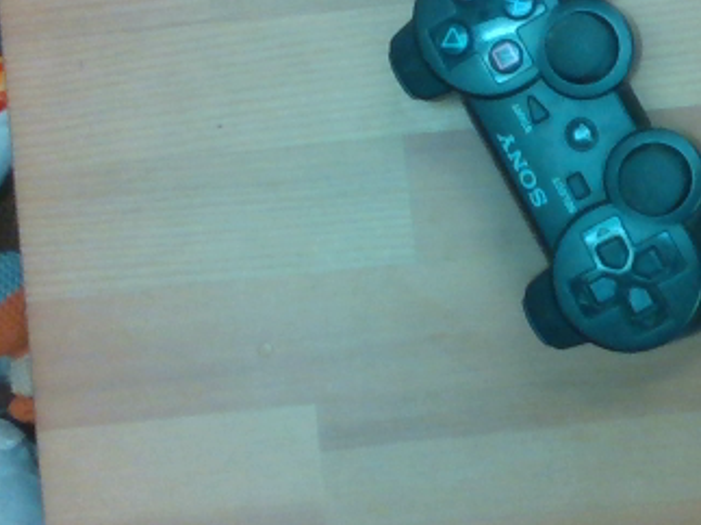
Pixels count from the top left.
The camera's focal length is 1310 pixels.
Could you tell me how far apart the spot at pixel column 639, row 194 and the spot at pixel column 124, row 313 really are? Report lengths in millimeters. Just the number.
183

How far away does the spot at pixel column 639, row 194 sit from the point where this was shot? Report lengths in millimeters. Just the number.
388

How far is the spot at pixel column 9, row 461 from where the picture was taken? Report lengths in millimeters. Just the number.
903

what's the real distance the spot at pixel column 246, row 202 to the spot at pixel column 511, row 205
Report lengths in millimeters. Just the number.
91

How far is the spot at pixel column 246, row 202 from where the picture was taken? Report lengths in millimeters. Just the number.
456

